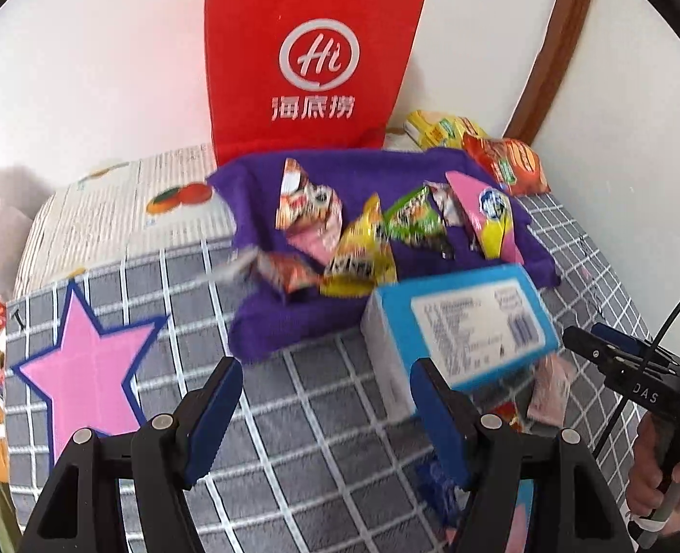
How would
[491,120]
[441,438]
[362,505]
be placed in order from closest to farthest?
[441,438] → [362,505] → [491,120]

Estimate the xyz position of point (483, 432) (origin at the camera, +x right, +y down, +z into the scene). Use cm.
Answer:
(4.0, 4.2, 6.6)

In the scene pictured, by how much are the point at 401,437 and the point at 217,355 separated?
0.150 metres

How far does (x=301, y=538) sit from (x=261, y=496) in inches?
1.60

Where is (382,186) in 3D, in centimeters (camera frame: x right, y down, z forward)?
(5.3, -11.1, 35.2)

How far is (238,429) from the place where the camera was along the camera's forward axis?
17.7cm

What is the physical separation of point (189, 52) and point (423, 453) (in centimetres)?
48.6

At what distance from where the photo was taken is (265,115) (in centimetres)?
28.0

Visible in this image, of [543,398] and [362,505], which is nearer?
[362,505]

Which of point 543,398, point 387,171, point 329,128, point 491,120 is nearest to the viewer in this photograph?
point 543,398

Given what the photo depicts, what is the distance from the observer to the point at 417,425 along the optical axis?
199mm

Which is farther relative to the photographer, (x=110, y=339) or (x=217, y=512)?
(x=110, y=339)

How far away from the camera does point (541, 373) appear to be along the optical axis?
9.12 inches

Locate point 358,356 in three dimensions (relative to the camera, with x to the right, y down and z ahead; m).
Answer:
(0.015, 0.062, 0.226)

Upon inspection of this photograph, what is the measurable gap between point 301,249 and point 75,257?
0.250 metres

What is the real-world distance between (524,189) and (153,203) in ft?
1.779

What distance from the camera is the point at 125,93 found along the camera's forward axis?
25.4 cm

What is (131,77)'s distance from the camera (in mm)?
242

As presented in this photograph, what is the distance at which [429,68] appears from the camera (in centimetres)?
41.0

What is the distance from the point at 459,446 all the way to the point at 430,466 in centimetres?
14.6

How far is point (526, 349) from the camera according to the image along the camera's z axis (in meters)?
0.189

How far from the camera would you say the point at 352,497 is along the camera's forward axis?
0.161 meters

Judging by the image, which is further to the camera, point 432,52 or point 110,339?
point 432,52
